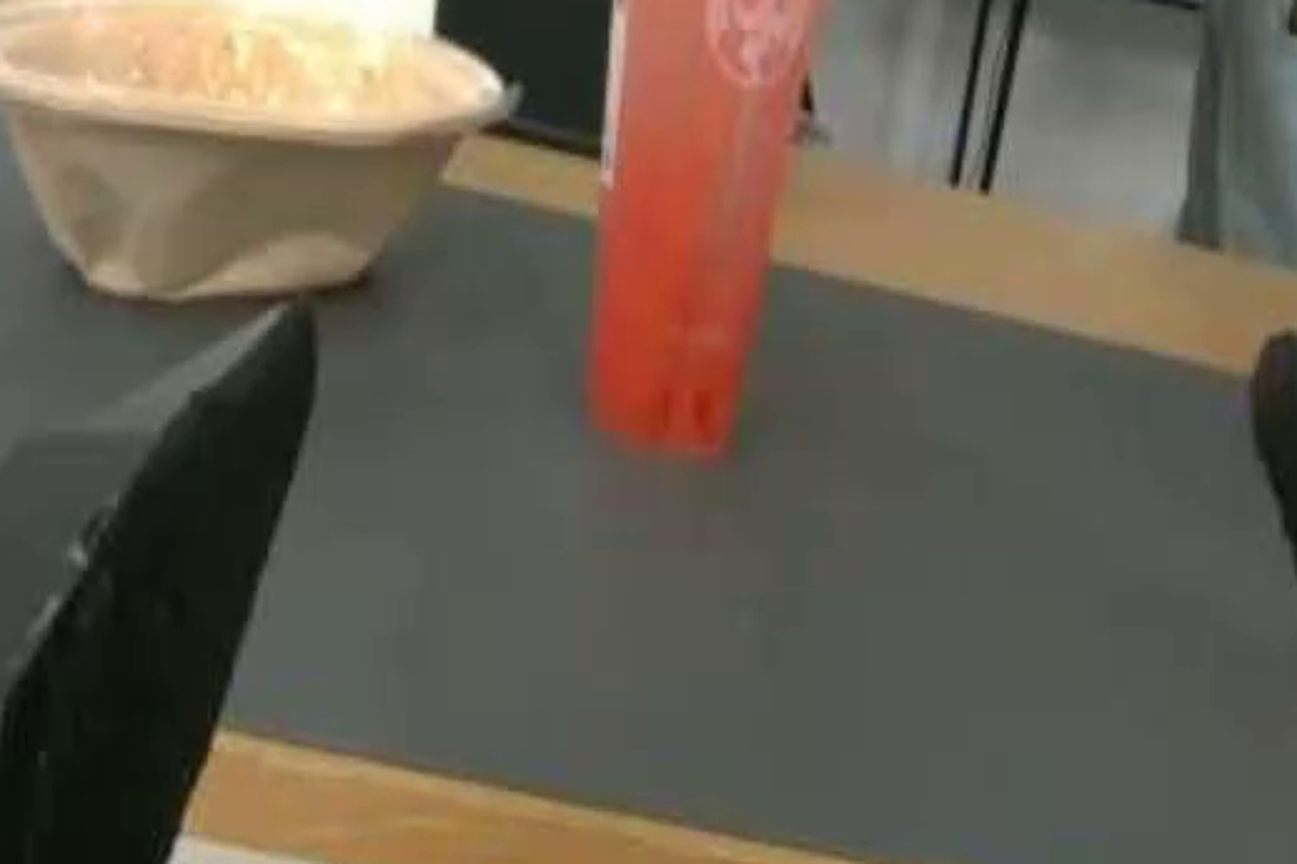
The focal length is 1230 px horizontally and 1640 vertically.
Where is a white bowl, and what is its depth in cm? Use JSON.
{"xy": [216, 149], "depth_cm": 42.4}
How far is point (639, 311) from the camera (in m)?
0.432
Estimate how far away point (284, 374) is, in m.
0.119
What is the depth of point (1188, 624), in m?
0.429
